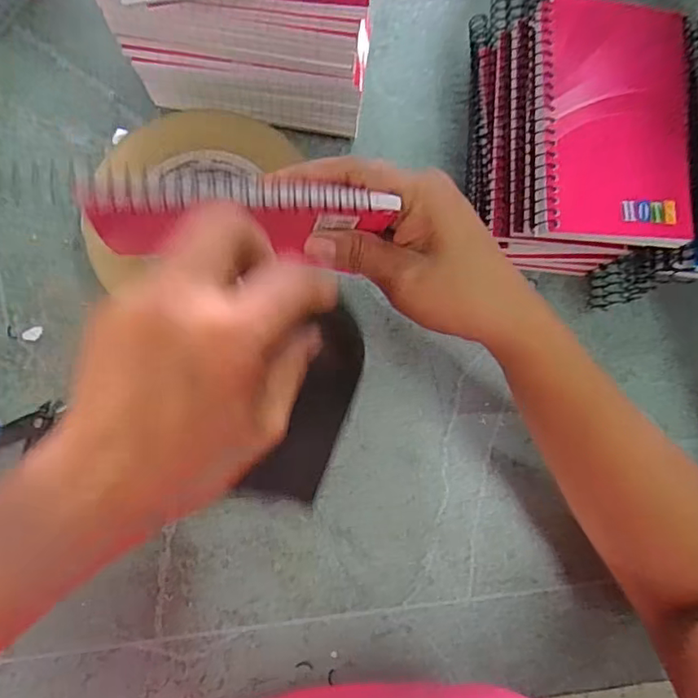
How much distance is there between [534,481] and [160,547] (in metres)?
0.235

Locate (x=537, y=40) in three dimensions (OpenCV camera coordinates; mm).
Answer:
(103, -168, 320)

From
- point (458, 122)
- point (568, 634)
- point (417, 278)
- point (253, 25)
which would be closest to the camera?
point (417, 278)

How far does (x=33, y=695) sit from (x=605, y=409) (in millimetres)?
343

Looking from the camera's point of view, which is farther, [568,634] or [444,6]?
[444,6]

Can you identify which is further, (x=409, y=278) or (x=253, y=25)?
(x=253, y=25)

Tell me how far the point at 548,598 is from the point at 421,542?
8.8 centimetres

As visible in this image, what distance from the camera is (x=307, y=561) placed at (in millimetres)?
324

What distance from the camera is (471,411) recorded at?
1.163 feet

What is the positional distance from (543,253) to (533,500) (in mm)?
153

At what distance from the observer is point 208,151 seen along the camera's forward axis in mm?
321

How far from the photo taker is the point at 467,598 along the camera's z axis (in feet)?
1.080

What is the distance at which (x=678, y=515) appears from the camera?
0.254 metres

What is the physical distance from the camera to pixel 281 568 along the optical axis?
321 millimetres

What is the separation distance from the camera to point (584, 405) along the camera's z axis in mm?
265

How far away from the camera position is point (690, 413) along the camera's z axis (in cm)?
37.2

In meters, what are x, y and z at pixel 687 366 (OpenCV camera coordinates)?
(0.227, 0.013, 0.375)

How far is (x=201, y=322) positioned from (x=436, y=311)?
4.72 inches

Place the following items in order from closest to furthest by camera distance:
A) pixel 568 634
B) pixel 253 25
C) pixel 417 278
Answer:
pixel 417 278 → pixel 253 25 → pixel 568 634

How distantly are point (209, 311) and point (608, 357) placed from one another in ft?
0.989

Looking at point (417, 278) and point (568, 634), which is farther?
point (568, 634)

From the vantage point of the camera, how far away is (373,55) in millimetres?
406

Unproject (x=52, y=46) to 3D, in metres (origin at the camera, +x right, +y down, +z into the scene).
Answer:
(-0.196, -0.198, 0.378)
